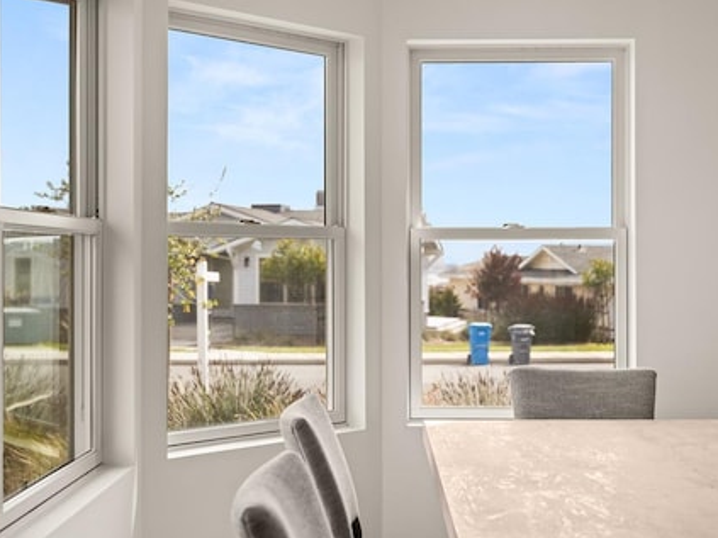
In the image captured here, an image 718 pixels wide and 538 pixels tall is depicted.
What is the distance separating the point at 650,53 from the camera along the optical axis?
3775 millimetres

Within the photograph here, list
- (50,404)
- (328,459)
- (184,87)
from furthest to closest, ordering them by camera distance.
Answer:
(184,87) > (50,404) > (328,459)

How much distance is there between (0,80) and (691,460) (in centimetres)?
201

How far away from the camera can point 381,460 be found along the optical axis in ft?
12.4

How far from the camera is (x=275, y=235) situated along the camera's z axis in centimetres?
355

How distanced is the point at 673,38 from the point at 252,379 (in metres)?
2.22

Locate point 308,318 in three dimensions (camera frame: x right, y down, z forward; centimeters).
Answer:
(-21, 20, 367)

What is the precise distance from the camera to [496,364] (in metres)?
3.92

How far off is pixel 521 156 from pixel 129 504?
7.04 feet

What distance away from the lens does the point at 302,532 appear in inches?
55.4

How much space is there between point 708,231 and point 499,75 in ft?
3.60

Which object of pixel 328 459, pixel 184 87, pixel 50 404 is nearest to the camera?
pixel 328 459

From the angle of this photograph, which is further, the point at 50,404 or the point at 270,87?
the point at 270,87

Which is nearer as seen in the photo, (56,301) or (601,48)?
(56,301)

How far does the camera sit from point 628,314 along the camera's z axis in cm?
389

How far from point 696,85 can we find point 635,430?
1.71m

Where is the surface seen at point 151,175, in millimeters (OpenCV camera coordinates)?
(-716, -323, 3149)

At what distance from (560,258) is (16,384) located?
237 centimetres

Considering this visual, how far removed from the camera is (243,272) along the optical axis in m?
3.51

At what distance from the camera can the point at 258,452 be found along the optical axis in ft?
11.1

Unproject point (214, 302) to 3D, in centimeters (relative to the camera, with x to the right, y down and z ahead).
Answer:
(-54, 13, 343)

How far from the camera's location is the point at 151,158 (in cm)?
314
